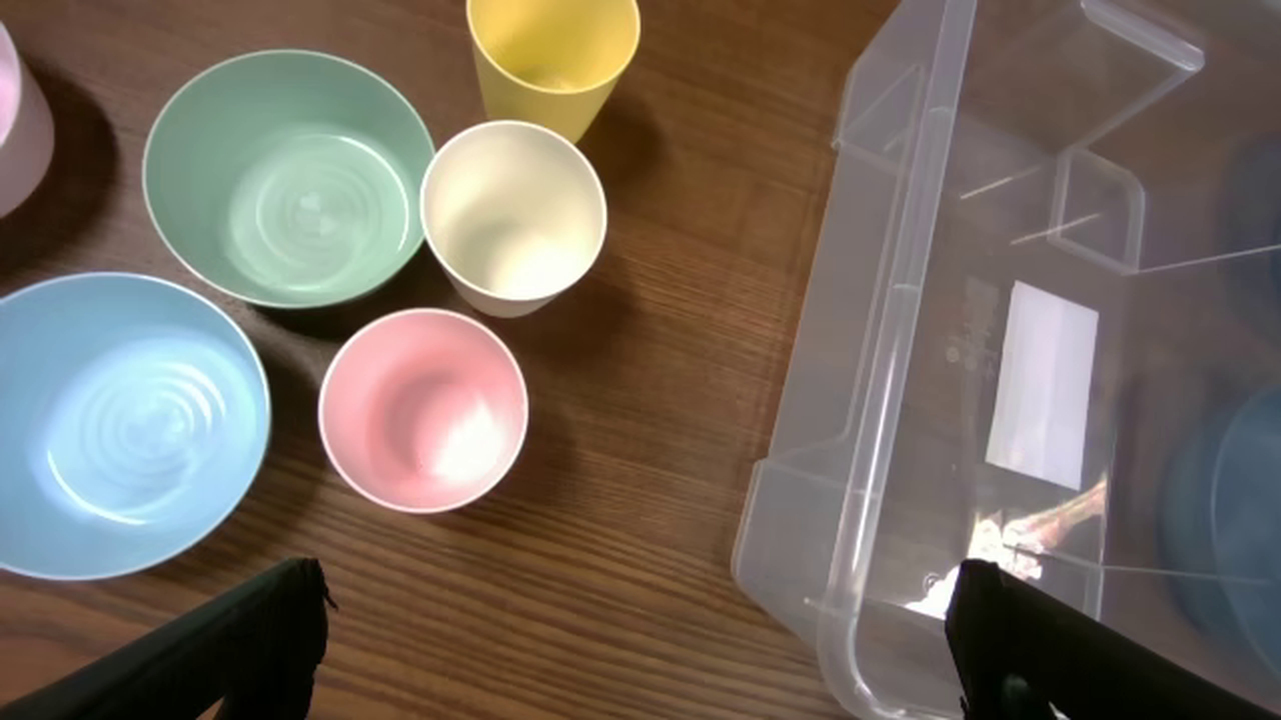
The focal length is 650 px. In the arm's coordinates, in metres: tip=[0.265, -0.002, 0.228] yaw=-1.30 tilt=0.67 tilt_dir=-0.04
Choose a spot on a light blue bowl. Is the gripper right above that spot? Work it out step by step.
Light blue bowl: pixel (135, 407)
Going straight down, the gripper lands at: (522, 510)
Gap right in the image ≈ -0.178 m
Gap up in the image ≈ 0.044 m
Image right, in the arm's axes = (cos(yaw), sin(yaw)) = (cos(-1.30), sin(-1.30)) = (0.267, -0.964)
Image up, in the arm's axes = (-sin(yaw), cos(yaw)) = (0.964, 0.267)
Move = gap right · image right + gap up · image up = -0.178 · (0.267, -0.964) + 0.044 · (0.964, 0.267) = (-0.005, 0.183) m
Goal = tip + move = (0.265, -0.002) + (-0.005, 0.183) = (0.260, 0.181) m
Length of the move = √((-0.005)² + 0.183²) = 0.183 m
Lined up (within 0.02 m)? 0.183 ≥ 0.02, so no
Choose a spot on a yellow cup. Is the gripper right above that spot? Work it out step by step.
Yellow cup: pixel (553, 47)
Going straight down, the gripper lands at: (522, 510)
Gap right in the image ≈ 0.002 m
Gap up in the image ≈ 0.244 m
Image right, in the arm's axes = (cos(yaw), sin(yaw)) = (cos(-1.30), sin(-1.30)) = (0.267, -0.964)
Image up, in the arm's axes = (-sin(yaw), cos(yaw)) = (0.964, 0.267)
Move = gap right · image right + gap up · image up = 0.002 · (0.267, -0.964) + 0.244 · (0.964, 0.267) = (0.236, 0.063) m
Goal = tip + move = (0.265, -0.002) + (0.236, 0.063) = (0.501, 0.061) m
Length of the move = √(0.236² + 0.063²) = 0.244 m
Lined up (within 0.02 m)? 0.244 ≥ 0.02, so no
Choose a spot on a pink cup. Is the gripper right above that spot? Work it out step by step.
Pink cup: pixel (425, 401)
Going straight down, the gripper lands at: (522, 510)
Gap right in the image ≈ -0.050 m
Gap up in the image ≈ 0.052 m
Image right, in the arm's axes = (cos(yaw), sin(yaw)) = (cos(-1.30), sin(-1.30)) = (0.267, -0.964)
Image up, in the arm's axes = (-sin(yaw), cos(yaw)) = (0.964, 0.267)
Move = gap right · image right + gap up · image up = -0.050 · (0.267, -0.964) + 0.052 · (0.964, 0.267) = (0.037, 0.062) m
Goal = tip + move = (0.265, -0.002) + (0.037, 0.062) = (0.302, 0.060) m
Length of the move = √(0.037² + 0.062²) = 0.072 m
Lined up (within 0.02 m)? 0.072 ≥ 0.02, so no
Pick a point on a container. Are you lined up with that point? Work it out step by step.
Container: pixel (1037, 333)
Going straight down, the gripper lands at: (522, 510)
Gap right in the image ≈ 0.324 m
Gap up in the image ≈ 0.112 m
Image right, in the arm's axes = (cos(yaw), sin(yaw)) = (cos(-1.30), sin(-1.30)) = (0.267, -0.964)
Image up, in the arm's axes = (-sin(yaw), cos(yaw)) = (0.964, 0.267)
Move = gap right · image right + gap up · image up = 0.324 · (0.267, -0.964) + 0.112 · (0.964, 0.267) = (0.194, -0.282) m
Goal = tip + move = (0.265, -0.002) + (0.194, -0.282) = (0.459, -0.284) m
Length of the move = √(0.194² + (-0.282)²) = 0.342 m
Lined up (within 0.02 m)? 0.342 ≥ 0.02, so no
